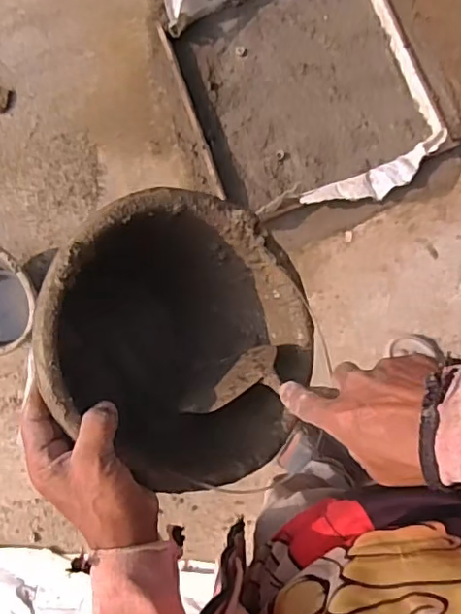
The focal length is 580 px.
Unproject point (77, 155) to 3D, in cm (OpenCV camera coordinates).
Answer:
(-36.6, -35.1, 141.1)

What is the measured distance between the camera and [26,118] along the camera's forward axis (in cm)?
143.0

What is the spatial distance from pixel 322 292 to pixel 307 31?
61.6 centimetres

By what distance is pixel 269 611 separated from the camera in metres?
0.405

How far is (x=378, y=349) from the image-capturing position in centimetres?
129.9

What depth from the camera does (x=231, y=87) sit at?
1441mm

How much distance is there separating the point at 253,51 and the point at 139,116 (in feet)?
1.021

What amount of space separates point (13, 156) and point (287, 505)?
115.4cm

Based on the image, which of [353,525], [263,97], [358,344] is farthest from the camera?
[263,97]

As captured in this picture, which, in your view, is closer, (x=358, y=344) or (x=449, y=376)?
(x=449, y=376)

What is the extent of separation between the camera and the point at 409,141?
1.404 m

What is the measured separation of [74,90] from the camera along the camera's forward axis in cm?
143.9

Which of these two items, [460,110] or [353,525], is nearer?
[353,525]

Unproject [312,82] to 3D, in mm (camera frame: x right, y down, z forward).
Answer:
(188, -511, 1440)

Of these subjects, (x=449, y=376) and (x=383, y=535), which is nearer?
(x=449, y=376)

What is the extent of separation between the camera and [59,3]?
146.5cm

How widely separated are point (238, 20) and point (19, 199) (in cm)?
66.6

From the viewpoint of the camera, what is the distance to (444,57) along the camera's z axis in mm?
1366

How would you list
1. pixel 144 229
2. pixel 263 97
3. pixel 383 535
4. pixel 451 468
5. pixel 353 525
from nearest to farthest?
pixel 451 468, pixel 383 535, pixel 353 525, pixel 144 229, pixel 263 97

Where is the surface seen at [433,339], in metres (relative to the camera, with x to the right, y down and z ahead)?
(0.441, 0.076, 1.294)

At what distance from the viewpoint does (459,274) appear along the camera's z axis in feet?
4.305

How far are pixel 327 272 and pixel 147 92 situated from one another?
1.954ft

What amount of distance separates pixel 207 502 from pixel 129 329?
2.677 feet
